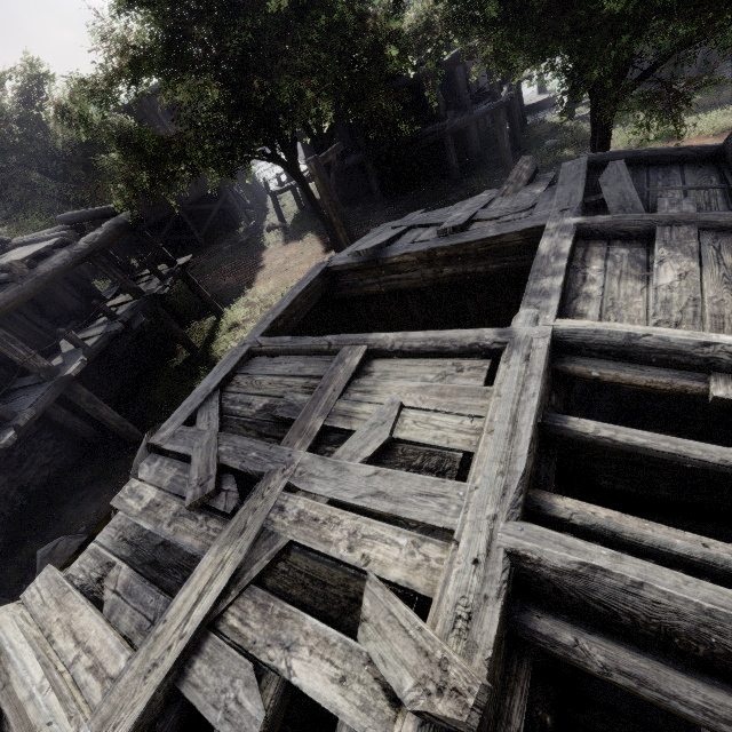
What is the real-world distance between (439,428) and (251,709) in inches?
97.0

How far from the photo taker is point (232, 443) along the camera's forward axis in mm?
4453

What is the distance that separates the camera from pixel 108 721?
8.55ft

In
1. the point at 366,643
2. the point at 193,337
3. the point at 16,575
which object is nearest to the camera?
the point at 366,643

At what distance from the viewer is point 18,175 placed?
1989 centimetres

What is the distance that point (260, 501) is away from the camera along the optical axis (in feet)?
11.8

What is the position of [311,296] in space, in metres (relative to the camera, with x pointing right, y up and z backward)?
(-1.09, 1.39, -7.36)

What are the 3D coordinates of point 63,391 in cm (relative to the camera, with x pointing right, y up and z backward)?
(-815, -69, -986)

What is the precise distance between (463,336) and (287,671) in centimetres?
334

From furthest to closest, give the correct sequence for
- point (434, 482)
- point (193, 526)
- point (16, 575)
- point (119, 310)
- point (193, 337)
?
point (193, 337), point (119, 310), point (16, 575), point (193, 526), point (434, 482)

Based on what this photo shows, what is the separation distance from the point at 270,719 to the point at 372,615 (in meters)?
0.92

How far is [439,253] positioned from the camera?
6.21 metres

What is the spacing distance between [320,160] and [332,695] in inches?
391

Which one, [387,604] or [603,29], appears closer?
[387,604]

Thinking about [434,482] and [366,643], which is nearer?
[366,643]

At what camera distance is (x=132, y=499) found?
462cm

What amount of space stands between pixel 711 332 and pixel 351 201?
21.6 m

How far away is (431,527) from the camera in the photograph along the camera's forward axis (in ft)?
9.20

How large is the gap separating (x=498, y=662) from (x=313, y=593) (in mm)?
1369

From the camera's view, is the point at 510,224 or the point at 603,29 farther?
the point at 603,29

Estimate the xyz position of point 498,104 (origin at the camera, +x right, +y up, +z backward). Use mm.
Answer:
(5609, 11096, -15539)

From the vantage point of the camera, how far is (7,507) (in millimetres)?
9758

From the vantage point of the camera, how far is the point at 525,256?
18.5 ft
